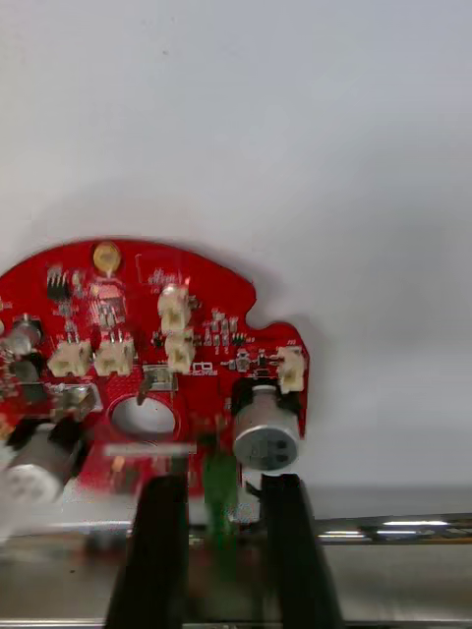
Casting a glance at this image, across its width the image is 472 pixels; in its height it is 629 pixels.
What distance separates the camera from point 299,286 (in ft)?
0.340

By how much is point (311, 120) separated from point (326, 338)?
0.186 ft

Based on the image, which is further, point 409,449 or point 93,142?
point 409,449

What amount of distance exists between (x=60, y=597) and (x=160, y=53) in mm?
152

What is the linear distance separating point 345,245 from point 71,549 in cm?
13.1

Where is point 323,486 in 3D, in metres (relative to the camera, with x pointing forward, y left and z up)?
(0.128, -0.032, -0.060)

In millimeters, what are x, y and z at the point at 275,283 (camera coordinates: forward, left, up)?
(103, -13, 6)

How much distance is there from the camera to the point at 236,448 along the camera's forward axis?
0.093 meters

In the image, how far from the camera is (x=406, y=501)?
130mm

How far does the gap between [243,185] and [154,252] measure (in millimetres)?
28

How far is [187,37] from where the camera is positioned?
8.5 centimetres

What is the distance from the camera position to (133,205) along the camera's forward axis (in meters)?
0.097

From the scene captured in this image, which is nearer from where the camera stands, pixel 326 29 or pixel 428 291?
pixel 326 29

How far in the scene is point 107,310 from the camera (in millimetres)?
92

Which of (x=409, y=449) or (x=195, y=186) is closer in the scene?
(x=195, y=186)

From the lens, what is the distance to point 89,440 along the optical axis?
0.114 metres

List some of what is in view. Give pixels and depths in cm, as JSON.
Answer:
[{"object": "metal tray", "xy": [392, 531], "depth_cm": 12.8}, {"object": "round red circuit board", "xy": [157, 334], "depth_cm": 9.5}]

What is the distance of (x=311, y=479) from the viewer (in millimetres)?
127
